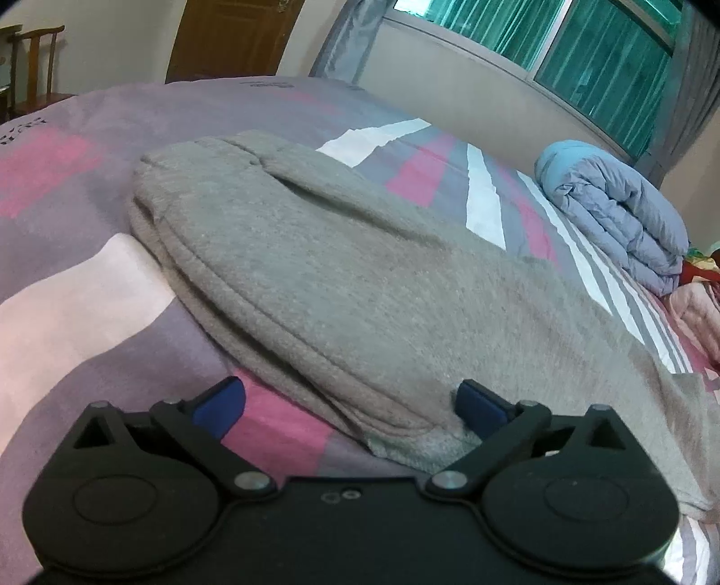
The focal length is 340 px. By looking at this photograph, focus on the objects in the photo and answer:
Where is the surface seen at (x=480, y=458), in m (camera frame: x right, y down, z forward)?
(0.028, 0.035, 0.067)

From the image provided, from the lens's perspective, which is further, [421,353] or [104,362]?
[421,353]

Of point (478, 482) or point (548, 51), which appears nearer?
point (478, 482)

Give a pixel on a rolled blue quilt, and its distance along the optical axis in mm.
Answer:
(617,216), 675 mm

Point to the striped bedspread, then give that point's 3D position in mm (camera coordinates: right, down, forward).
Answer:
(68, 315), at (-123, 6, 105)

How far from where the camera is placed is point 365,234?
0.626ft

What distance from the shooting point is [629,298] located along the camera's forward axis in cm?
47.2

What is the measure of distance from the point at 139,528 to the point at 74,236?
168 millimetres

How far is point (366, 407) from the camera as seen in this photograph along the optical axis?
12.3 centimetres

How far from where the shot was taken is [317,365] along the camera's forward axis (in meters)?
0.124

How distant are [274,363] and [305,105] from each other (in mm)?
552

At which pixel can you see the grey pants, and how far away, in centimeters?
(342, 288), 15.4 centimeters

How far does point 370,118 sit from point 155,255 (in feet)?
2.023

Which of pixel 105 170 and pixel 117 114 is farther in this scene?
pixel 117 114

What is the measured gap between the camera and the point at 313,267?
6.08 inches

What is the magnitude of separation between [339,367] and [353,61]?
5.093 ft

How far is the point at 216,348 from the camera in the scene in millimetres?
131

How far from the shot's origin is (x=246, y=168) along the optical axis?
17.9cm

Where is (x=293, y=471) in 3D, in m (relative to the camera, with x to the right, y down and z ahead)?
(-0.022, 0.061, 0.109)

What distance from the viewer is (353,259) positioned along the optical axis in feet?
0.565
